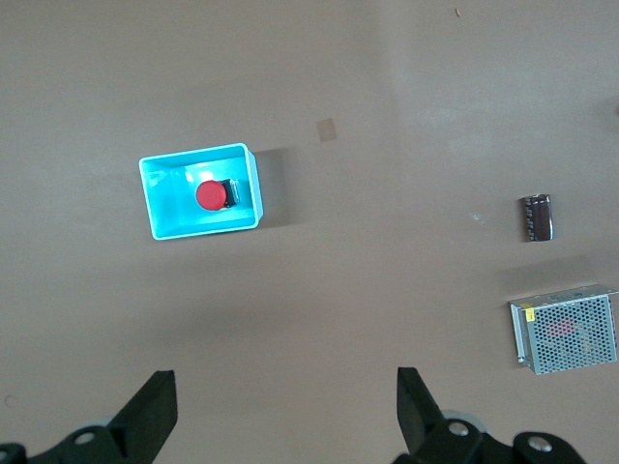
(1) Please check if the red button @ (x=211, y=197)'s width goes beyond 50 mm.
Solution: no
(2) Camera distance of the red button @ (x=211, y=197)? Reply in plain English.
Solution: The camera is 489 mm from the red button @ (x=211, y=197).
